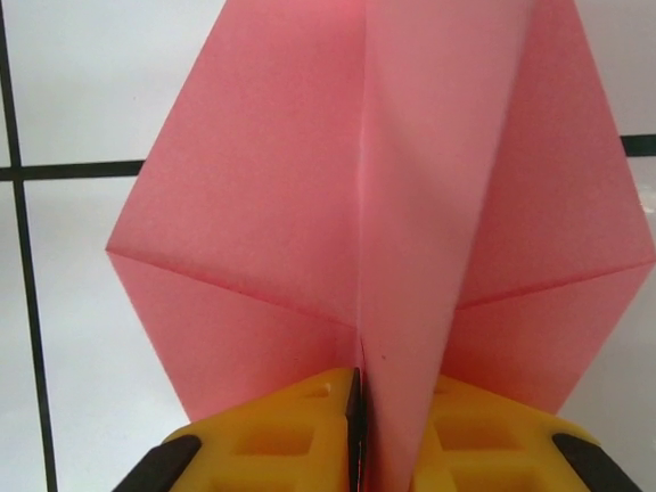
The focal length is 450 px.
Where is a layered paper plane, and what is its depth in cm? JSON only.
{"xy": [343, 90], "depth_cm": 9.5}
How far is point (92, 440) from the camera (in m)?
0.124
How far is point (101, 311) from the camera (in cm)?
11.8
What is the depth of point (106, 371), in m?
0.120
